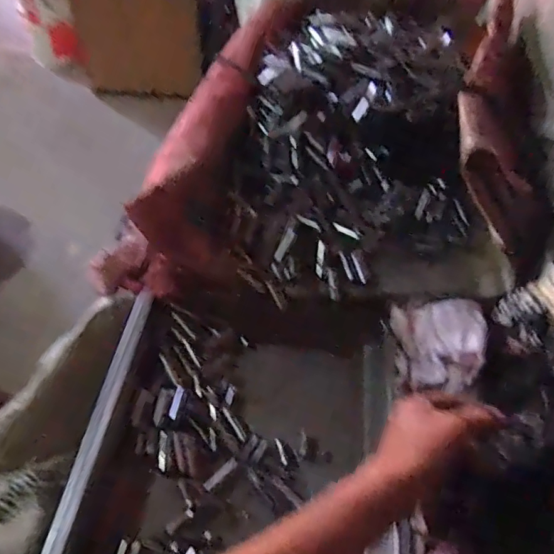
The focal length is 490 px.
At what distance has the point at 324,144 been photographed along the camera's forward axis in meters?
0.58

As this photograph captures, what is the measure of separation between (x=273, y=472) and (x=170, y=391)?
0.423ft

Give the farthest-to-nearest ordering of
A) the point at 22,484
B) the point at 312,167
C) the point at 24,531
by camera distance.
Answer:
1. the point at 312,167
2. the point at 22,484
3. the point at 24,531

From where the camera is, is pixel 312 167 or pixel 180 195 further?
pixel 312 167

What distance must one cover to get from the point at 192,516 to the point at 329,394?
0.18 meters

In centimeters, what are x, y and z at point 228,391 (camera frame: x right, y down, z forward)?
(-5.1, 12.0, 50.5)

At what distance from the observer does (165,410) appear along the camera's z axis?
18.57 inches

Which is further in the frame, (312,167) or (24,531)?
(312,167)

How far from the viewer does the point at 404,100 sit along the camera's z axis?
0.58 metres

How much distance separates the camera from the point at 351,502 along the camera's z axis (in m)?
0.30

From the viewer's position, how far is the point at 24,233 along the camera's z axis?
123.3cm

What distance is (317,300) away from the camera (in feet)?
1.72

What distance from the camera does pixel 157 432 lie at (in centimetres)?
46.5

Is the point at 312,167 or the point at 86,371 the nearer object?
the point at 86,371

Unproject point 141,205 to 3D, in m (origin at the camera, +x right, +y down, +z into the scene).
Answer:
(-0.132, -0.069, 0.486)

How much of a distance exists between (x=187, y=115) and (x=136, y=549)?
44.7 cm

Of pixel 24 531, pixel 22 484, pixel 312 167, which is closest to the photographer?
pixel 24 531

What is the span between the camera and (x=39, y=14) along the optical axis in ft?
5.61

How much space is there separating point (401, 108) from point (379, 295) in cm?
23.1

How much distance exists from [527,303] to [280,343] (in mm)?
245

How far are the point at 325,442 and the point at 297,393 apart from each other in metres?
0.06

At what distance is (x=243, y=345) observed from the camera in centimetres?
52.8

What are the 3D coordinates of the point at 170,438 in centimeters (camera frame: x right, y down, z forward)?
(-10.0, 15.2, 45.7)
